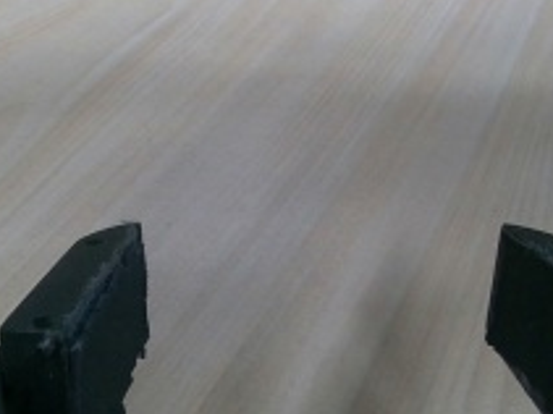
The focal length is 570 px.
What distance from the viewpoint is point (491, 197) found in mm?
174

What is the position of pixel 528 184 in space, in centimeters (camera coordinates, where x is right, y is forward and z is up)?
(7.9, 17.9, 0.7)

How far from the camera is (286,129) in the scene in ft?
0.60

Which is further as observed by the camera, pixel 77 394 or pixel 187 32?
pixel 187 32

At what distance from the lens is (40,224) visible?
15.5 centimetres

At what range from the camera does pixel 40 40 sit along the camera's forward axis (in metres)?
0.20

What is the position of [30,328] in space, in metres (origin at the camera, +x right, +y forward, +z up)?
(-0.030, 0.067, -0.015)

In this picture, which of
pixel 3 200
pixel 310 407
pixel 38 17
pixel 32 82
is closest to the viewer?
pixel 310 407

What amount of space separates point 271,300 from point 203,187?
4.1 centimetres

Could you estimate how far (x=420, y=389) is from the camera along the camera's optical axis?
5.31 inches

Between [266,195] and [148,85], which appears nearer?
[266,195]

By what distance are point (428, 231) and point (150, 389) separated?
0.09m

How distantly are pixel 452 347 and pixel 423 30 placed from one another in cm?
13.2

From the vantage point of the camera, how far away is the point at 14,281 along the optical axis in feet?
0.47

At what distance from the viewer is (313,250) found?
0.515 ft

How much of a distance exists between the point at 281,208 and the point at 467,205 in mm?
56

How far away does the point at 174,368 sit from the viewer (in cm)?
13.3

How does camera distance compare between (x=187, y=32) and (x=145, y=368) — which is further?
(x=187, y=32)

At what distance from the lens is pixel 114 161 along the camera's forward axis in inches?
6.71

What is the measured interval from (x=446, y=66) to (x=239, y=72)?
3.00 inches

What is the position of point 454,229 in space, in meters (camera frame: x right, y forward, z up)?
(0.052, 0.165, -0.007)

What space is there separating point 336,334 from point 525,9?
17.3cm

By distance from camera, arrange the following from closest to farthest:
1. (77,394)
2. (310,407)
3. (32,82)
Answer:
(77,394), (310,407), (32,82)
